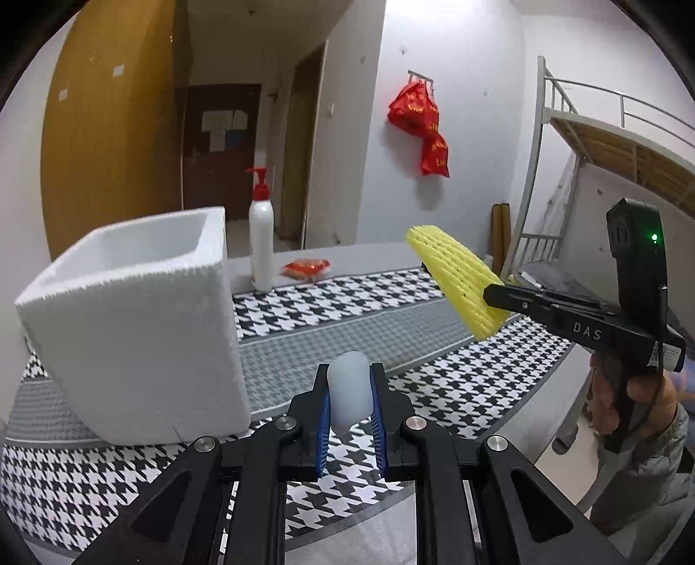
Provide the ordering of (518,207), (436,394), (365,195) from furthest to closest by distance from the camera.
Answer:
(518,207)
(365,195)
(436,394)

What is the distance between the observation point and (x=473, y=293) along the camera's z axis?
0.203m

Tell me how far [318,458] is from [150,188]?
2.043 meters

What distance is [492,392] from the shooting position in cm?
27.9

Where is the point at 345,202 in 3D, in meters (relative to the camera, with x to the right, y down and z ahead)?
(-0.024, -0.617, 1.576)

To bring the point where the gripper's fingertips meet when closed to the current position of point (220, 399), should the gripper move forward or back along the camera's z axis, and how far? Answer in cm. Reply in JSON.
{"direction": "forward", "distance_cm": 4.5}

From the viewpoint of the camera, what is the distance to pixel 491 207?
1.977 metres

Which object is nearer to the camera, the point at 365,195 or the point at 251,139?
the point at 365,195

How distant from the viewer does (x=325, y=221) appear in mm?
1861

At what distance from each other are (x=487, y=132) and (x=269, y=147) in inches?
105.10

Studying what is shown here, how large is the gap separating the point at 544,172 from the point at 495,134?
1.842 ft

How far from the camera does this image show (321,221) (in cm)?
193.0

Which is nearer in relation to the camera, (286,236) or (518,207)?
(518,207)

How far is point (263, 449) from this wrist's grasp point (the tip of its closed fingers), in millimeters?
74

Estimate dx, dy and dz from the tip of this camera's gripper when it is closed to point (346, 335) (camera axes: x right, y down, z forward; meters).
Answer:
(-0.003, 0.009, 0.223)

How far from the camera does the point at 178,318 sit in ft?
0.434

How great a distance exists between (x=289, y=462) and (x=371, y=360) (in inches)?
10.21

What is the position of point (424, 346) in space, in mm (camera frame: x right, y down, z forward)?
(101, 59, 347)

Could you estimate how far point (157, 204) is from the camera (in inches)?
63.53

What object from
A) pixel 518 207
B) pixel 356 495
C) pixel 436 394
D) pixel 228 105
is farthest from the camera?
pixel 228 105

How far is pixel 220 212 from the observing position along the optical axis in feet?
0.773

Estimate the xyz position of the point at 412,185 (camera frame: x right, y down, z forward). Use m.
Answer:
(0.394, -0.728, 1.519)

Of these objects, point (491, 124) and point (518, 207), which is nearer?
point (491, 124)

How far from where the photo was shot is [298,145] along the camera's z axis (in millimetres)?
2406

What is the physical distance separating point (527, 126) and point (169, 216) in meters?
2.735

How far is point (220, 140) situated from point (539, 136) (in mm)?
3576

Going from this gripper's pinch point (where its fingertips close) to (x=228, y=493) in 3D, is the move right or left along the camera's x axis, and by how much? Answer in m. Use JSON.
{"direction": "left", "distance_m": 0.034}
